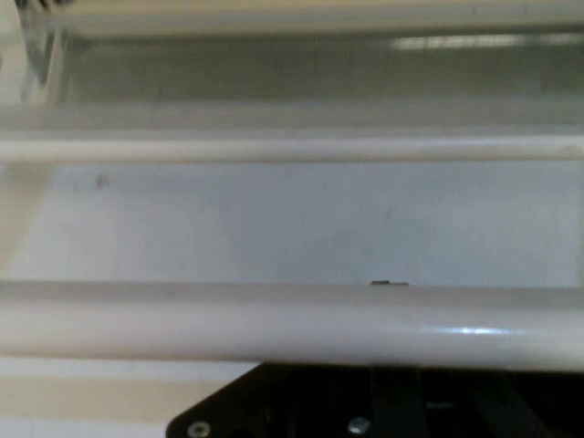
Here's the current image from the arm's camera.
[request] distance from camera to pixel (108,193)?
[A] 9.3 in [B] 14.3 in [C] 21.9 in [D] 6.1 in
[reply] [B]
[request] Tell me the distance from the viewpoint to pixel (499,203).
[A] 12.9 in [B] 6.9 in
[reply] [A]
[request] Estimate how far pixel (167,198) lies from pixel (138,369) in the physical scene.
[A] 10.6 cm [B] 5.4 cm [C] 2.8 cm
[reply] [A]
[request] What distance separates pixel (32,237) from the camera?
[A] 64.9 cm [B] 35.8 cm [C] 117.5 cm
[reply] [B]
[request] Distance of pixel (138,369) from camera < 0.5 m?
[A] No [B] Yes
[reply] [B]
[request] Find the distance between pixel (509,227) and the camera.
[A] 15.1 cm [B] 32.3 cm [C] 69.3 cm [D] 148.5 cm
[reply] [B]
